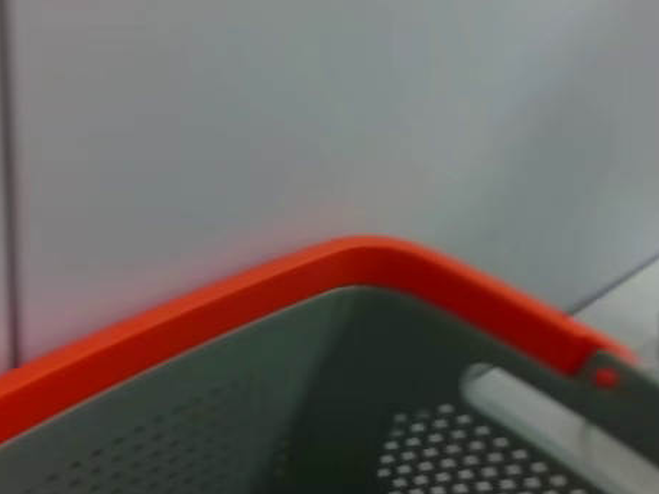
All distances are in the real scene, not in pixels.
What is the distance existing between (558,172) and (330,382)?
9.07 inches

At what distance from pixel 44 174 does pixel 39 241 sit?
0.085ft

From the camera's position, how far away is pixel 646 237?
0.774m

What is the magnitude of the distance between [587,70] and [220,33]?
0.972 ft

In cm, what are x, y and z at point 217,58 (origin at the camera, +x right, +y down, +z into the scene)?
(-4.0, -6.7, 31.1)

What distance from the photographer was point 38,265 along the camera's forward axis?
30.0 centimetres

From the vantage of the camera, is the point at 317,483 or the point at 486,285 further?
the point at 317,483

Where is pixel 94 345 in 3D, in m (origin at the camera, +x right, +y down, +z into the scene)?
(-0.085, 0.036, 0.319)

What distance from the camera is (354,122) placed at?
0.389 metres

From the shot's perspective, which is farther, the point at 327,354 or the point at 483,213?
the point at 483,213

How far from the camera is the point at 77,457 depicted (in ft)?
1.102

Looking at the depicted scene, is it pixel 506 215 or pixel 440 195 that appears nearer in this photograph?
pixel 440 195

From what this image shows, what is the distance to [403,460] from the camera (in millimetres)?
455

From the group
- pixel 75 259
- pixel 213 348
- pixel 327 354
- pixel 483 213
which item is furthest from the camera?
pixel 483 213

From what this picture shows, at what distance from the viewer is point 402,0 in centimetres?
37.1

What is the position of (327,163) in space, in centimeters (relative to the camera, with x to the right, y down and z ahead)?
(-0.1, -3.7, 39.0)

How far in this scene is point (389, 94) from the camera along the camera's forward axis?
397mm

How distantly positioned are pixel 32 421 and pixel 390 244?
0.177 m

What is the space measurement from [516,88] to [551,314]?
0.485ft

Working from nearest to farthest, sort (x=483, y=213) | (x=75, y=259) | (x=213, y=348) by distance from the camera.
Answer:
(x=75, y=259)
(x=213, y=348)
(x=483, y=213)

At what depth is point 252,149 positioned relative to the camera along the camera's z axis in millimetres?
349

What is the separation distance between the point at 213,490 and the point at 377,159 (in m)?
0.176

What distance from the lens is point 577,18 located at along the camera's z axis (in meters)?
0.489
